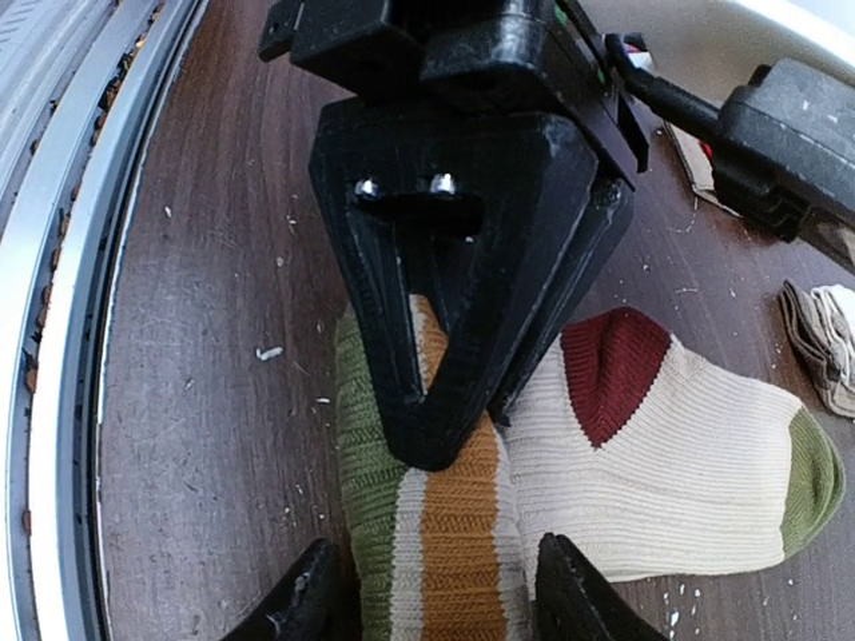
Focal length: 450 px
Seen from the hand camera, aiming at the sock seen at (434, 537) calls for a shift up.
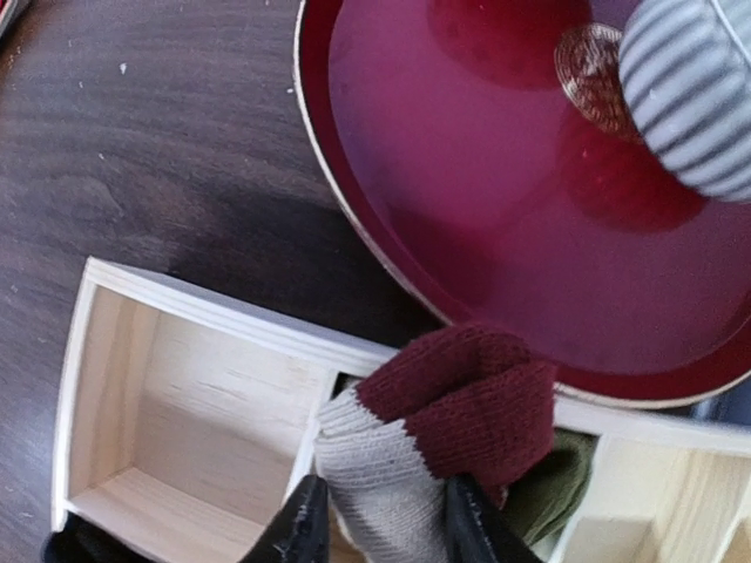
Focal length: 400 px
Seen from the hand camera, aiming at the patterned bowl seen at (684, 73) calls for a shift up.
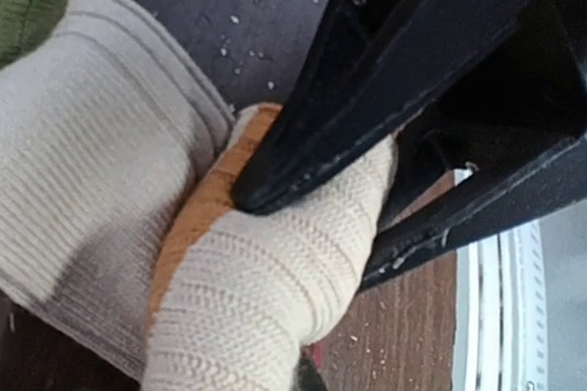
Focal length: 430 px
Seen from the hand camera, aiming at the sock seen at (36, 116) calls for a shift up.
